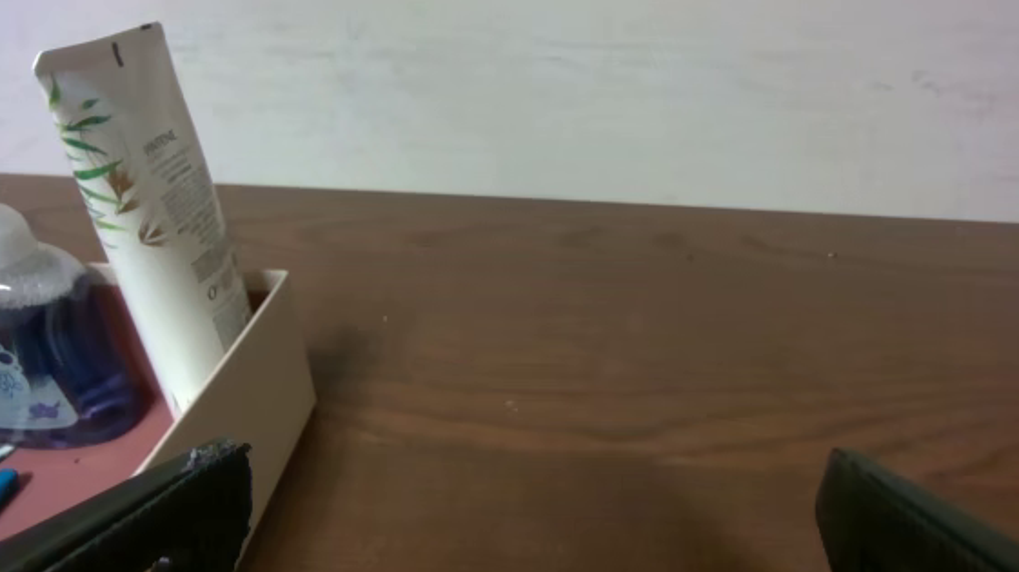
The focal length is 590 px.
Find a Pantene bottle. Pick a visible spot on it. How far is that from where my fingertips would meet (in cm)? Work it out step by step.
Where the fingertips would meet: at (525, 493), depth ~ 9.5 cm
Pantene bottle: at (129, 144), depth ~ 21.7 cm
Forward = object depth - fingertip depth = 21.7 - 9.5 = 12.2 cm
Right of the fingertips ~ -14.7 cm
Down from the fingertips ~ -8.4 cm
Straight-line distance = sqrt(forward**2 + right**2 + down**2) = sqrt(12.2**2 + (-14.7)**2 + (-8.4)**2) = 20.9 cm
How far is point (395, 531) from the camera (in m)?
0.28
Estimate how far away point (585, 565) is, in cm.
26.5
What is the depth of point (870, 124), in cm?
54.2
